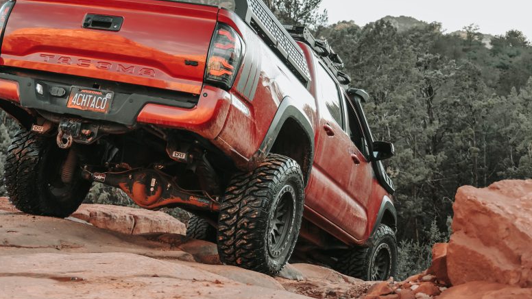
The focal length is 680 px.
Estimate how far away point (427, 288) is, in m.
3.66
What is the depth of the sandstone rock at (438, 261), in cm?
387.5
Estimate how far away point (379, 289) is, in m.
3.86
